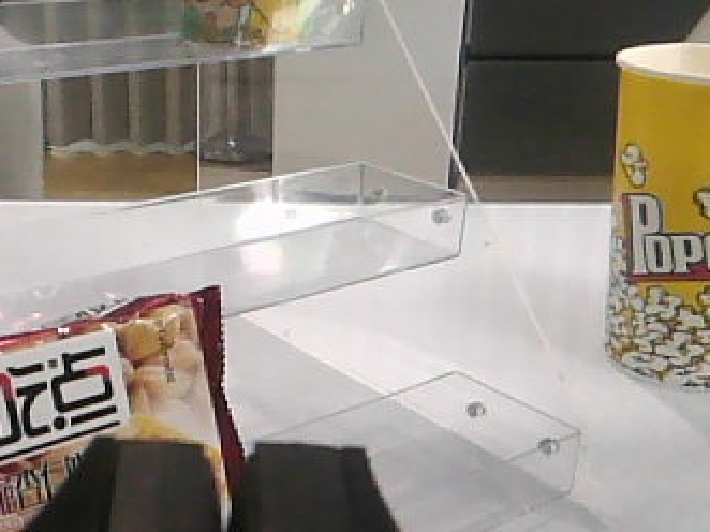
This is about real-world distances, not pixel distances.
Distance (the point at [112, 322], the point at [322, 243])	14.1 centimetres
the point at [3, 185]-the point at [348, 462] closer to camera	The point at [348, 462]
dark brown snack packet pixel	[37, 434]
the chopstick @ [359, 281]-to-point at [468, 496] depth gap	Chopstick not found
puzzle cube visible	False
